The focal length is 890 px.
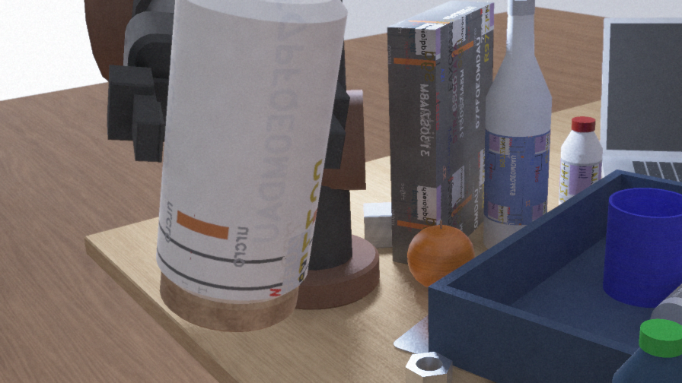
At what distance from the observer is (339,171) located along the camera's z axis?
3.030ft

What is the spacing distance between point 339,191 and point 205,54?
1.999ft

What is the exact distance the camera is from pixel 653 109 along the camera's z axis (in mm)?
1350

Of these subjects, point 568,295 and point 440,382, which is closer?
point 440,382

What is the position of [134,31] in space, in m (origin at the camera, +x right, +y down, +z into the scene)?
(-0.108, -0.084, 0.463)

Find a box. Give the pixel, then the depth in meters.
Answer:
(438, 118), 0.983 meters

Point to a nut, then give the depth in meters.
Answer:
(428, 368), 0.830 meters

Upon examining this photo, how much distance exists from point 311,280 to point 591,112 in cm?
86.6

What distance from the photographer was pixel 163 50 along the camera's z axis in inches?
17.71

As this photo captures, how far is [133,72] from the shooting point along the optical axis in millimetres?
434

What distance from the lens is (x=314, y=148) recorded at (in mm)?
380

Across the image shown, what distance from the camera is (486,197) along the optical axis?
3.525ft

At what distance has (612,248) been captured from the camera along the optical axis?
3.064 feet

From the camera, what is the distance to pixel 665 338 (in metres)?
0.598

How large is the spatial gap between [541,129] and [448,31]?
160 millimetres

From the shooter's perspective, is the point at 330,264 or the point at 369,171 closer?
the point at 330,264

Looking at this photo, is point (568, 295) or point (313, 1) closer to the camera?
point (313, 1)

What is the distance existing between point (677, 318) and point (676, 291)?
3.8 cm

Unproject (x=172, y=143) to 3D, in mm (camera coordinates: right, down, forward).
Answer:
(-72, -21, 378)

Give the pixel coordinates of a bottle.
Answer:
[516,133]
